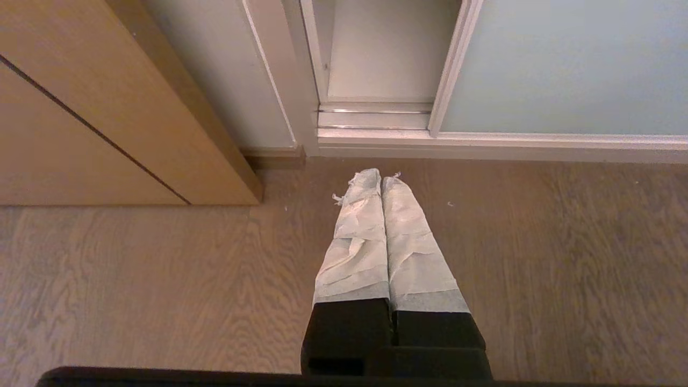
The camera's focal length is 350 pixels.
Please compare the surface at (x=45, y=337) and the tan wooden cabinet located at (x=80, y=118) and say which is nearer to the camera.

tan wooden cabinet located at (x=80, y=118)

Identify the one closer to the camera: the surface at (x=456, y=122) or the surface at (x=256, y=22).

surface at (x=256, y=22)

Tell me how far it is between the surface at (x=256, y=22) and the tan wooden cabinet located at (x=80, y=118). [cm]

27.0

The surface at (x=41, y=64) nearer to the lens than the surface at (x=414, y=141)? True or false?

true

